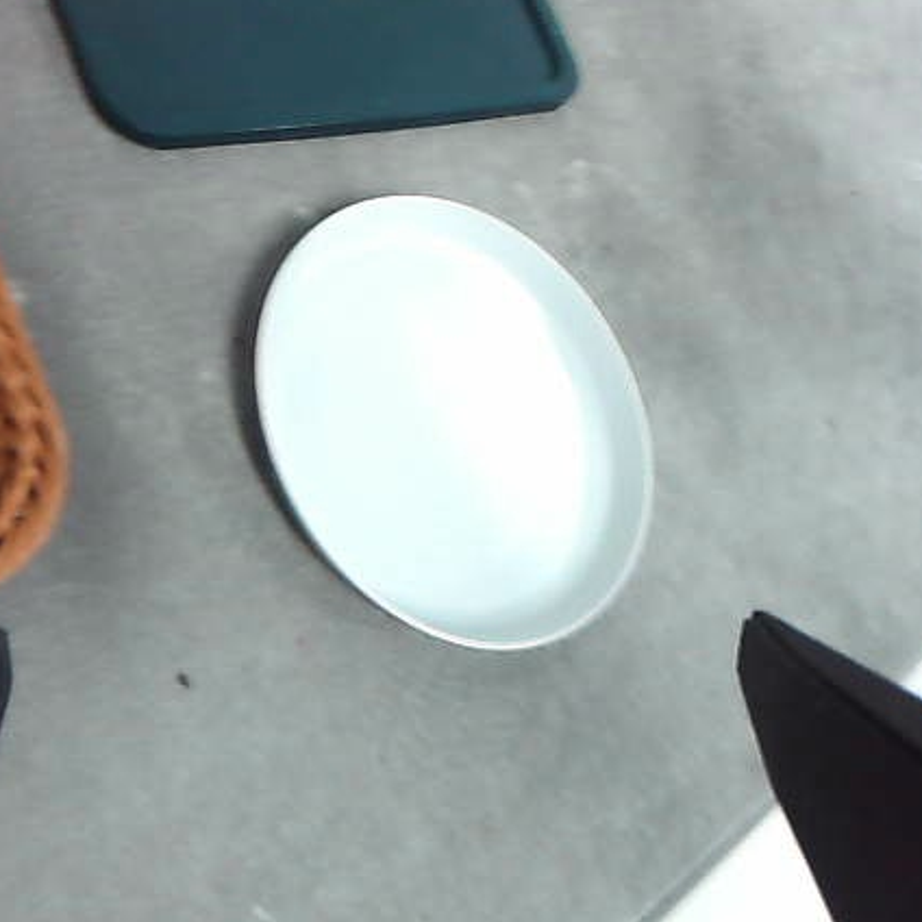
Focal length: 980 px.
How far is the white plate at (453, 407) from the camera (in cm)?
38.7
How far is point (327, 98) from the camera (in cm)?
43.3
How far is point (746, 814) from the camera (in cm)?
41.8
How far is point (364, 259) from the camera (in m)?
0.406
